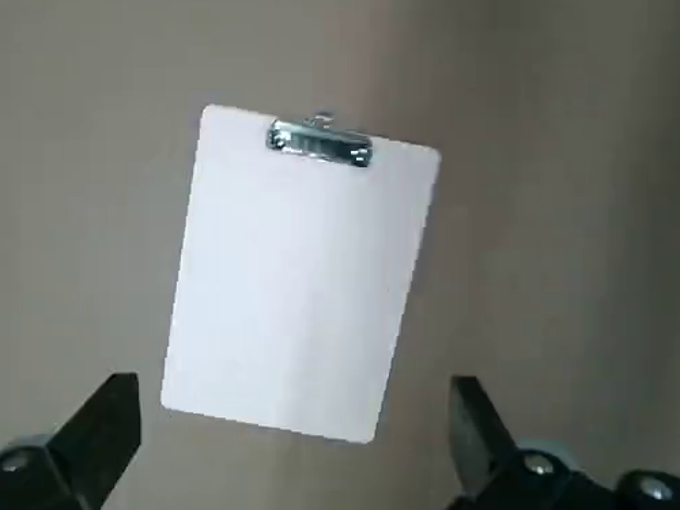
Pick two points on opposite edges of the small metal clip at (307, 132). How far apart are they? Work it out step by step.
Physical size ≈ 9.3 cm
Edges: (271, 125), (371, 145)
Size in pixels = √((371 - 271)² + (145 - 125)²) = 102 px
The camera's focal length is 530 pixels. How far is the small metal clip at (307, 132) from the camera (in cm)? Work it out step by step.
Depth = focal length × physical size / size in pixels = 530 × 9.3 / 102 = 48.3 cm
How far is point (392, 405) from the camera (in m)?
0.528
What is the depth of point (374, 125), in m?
0.481
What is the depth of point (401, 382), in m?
0.524
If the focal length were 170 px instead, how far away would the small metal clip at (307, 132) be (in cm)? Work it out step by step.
Depth = focal length × physical size / size in pixels = 170 × 9.3 / 102 = 15.5 cm
